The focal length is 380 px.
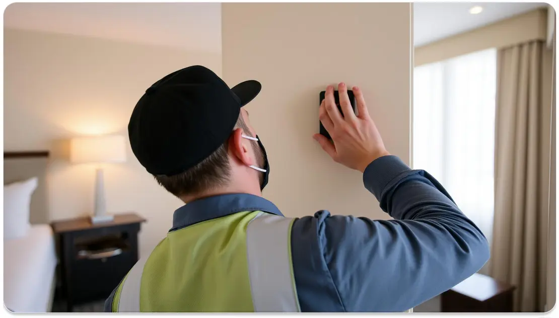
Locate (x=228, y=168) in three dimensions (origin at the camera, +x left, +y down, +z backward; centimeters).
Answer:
(8, 1, -59)

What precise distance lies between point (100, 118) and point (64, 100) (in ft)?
0.94

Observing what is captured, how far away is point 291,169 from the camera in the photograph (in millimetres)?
819

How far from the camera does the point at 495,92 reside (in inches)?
111

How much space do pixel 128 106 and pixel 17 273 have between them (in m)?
1.69

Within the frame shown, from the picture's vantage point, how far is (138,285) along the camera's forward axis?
56cm

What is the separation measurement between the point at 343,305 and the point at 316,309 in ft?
0.12

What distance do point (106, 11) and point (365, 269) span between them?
2.50 meters

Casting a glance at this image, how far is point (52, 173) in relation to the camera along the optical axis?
9.73 feet

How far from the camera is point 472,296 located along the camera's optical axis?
6.82 feet

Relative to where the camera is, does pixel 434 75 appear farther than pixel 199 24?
Yes

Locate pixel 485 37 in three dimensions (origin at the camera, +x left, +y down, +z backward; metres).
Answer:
(-1.50, -0.89, -2.79)

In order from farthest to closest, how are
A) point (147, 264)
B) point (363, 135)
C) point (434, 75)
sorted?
point (434, 75) > point (363, 135) > point (147, 264)

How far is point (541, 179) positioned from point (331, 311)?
2687 millimetres

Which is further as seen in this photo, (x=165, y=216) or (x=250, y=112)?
(x=165, y=216)

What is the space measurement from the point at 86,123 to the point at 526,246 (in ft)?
11.1

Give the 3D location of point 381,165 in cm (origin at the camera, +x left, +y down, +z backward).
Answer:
(-18, 1, -67)

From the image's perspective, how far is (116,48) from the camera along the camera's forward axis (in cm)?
312

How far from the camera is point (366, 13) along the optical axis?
2.46 ft

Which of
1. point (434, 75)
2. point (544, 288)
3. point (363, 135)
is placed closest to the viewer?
point (363, 135)

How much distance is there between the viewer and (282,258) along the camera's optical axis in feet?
1.58

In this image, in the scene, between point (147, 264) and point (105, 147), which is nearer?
point (147, 264)

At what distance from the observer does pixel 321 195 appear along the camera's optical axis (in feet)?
2.67
